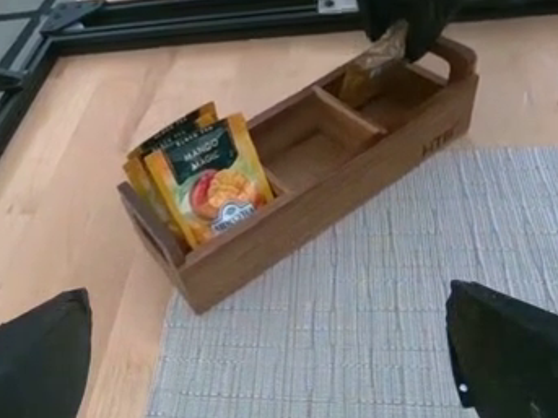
**Question:** I need the approach-axis distance from the fingertips to the wooden tray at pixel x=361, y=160. (in cm) No need to be exact.
**Answer:** 23

**Question:** If you want to line up with the wooden tray, is it a left or a right move?
**Answer:** right

